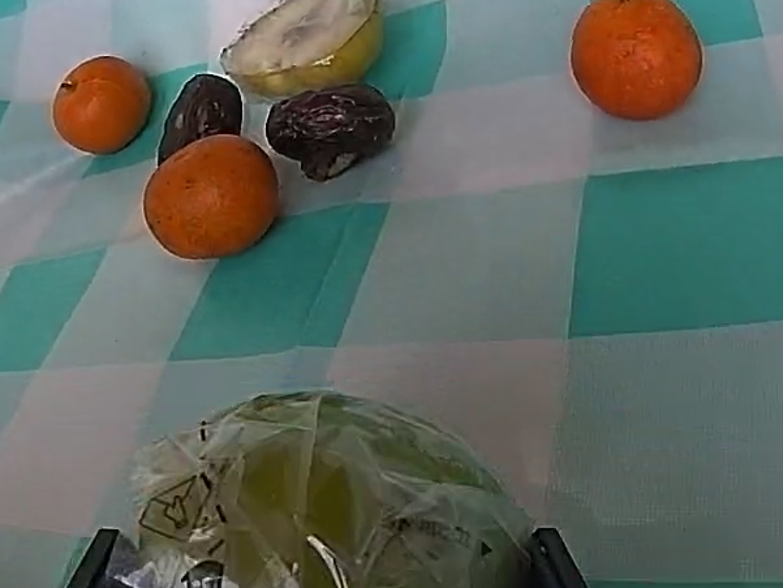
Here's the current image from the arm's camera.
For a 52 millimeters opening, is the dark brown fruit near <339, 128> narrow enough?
Yes

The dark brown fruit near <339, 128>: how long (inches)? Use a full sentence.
The actual length of the dark brown fruit near <339, 128> is close to 1.4 inches.

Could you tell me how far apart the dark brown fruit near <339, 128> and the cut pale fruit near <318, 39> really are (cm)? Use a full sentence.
A string stretched from the dark brown fruit near <339, 128> to the cut pale fruit near <318, 39> would measure 5.7 centimeters.

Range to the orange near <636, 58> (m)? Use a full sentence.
The estimated depth of the orange near <636, 58> from the camera is 0.190 meters.

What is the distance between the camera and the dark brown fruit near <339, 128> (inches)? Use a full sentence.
The camera is separated from the dark brown fruit near <339, 128> by 9.1 inches.

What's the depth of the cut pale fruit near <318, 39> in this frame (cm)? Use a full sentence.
From where the picture was taken, the cut pale fruit near <318, 39> is about 26.8 centimeters away.

